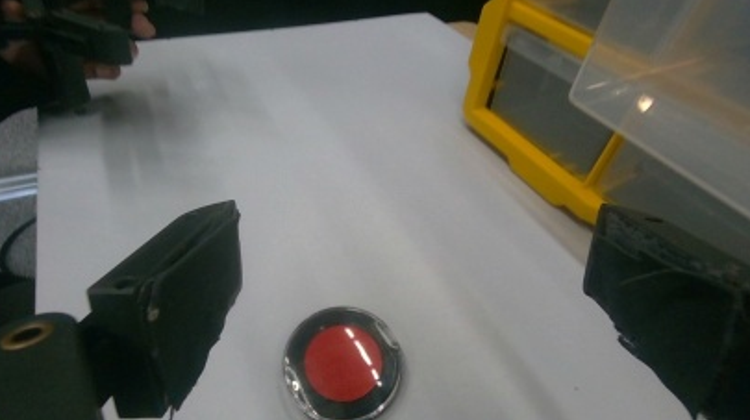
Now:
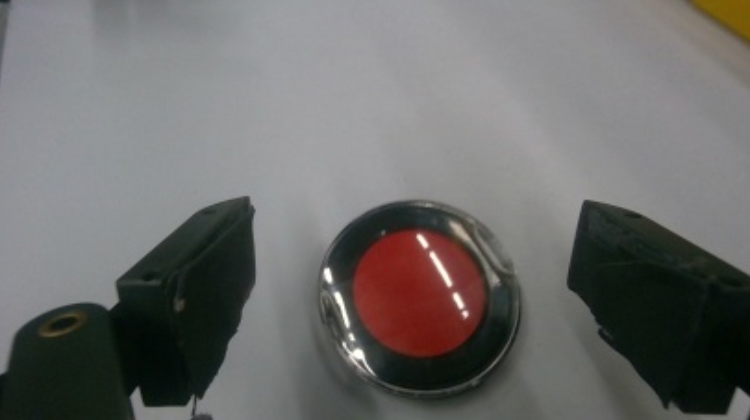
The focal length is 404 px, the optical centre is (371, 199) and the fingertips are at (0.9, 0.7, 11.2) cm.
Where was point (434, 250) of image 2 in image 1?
[354, 338]
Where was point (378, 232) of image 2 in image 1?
[319, 327]
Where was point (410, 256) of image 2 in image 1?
[339, 342]
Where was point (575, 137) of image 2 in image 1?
[441, 260]
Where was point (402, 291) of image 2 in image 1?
[333, 363]
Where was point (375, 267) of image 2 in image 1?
[317, 349]
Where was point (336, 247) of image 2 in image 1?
[293, 338]
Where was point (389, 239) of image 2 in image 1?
[326, 332]
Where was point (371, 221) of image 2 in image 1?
[315, 320]
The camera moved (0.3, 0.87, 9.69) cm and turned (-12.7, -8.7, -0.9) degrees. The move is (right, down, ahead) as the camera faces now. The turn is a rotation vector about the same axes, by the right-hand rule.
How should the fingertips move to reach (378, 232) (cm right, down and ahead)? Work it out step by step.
In image 1: (319, 327)
Lens distortion: small
With the camera's turn undone = (319, 327) rotated by (12.7, 8.7, 0.9) degrees = (381, 232)
Shift in x = 381 - 378 = 3 px, too small to triangulate
Depth ≈ 13.3 cm
Right of the camera = (x - centre x) · depth / focal length = (378 - 371) · 13.3 / 404 = 0.2 cm
Down from the camera = (y - centre y) · depth / focal length = (232 - 199) · 13.3 / 404 = 1.1 cm
Offset = (right, down, depth) - fingertips = (0.2, 1.1, 13.3) - (0.9, 0.7, 11.2) = (-0.7, 0.4, 2.1) cm
Between the fingers? no
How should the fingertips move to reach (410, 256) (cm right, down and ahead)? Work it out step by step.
In image 1: (339, 342)
Lens distortion: small, but the point shifts too little to triangulate reliably
Depth ≈ 12.9 cm
Right of the camera = (x - centre x) · depth / focal length = (410 - 371) · 12.9 / 404 = 1.2 cm
Down from the camera = (y - centre y) · depth / focal length = (256 - 199) · 12.9 / 404 = 1.8 cm
Offset = (right, down, depth) - fingertips = (1.2, 1.8, 12.9) - (0.9, 0.7, 11.2) = (0.3, 1.1, 1.7) cm
Between the fingers? maybe
